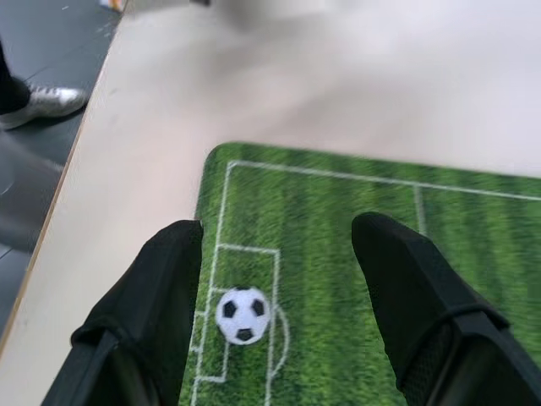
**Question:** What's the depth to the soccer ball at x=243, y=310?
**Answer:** It's 159 millimetres away.

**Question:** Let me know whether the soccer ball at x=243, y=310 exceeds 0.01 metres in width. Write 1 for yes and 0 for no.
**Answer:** 1

